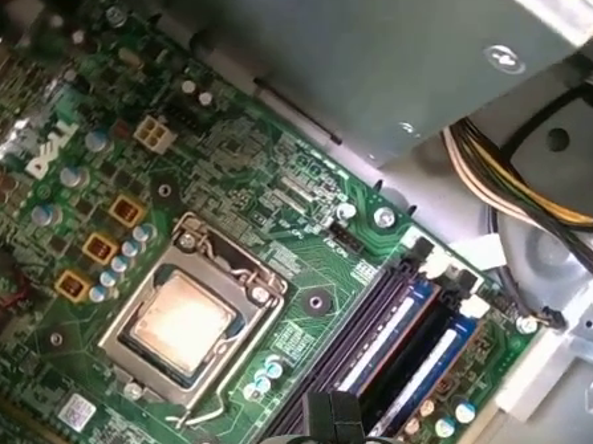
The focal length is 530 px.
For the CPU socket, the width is 50 mm.
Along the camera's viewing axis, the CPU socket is 206 mm out.
